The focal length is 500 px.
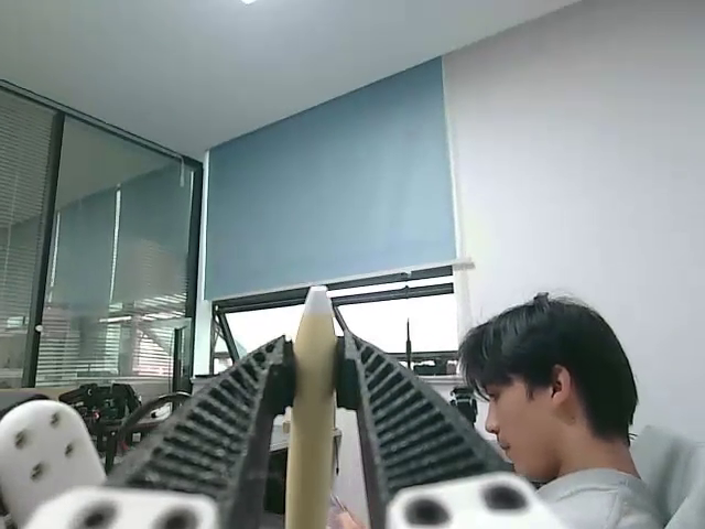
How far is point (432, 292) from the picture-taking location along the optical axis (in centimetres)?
234.1

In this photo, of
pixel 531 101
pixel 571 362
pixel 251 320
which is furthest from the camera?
pixel 251 320

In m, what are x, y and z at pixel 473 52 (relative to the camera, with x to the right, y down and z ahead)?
(0.517, -0.997, 2.338)

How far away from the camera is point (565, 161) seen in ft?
6.616

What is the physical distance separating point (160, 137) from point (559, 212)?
2.395 metres

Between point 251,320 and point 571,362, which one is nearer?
point 571,362

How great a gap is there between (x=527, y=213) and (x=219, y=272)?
6.402 feet

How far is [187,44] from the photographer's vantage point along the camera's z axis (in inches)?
90.83

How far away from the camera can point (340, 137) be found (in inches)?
107.94

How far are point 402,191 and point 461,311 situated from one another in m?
0.679

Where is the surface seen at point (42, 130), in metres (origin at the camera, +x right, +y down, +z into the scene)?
(-1.744, -0.731, 2.707)

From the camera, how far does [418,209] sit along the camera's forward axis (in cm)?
240.3

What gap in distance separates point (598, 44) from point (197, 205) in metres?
2.554

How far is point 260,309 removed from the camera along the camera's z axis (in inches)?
117.02

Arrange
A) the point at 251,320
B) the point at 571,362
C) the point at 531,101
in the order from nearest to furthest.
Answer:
1. the point at 571,362
2. the point at 531,101
3. the point at 251,320

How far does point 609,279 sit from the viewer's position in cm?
185.9

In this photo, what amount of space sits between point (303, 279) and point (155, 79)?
1277 millimetres

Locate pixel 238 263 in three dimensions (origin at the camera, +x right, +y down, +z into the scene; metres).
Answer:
(-0.770, -0.006, 3.072)

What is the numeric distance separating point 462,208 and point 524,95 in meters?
0.549

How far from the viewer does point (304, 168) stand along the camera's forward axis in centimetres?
286.4

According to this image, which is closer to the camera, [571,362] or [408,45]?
[571,362]

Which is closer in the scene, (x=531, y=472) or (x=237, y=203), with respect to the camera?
(x=531, y=472)

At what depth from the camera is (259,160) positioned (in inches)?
121.92
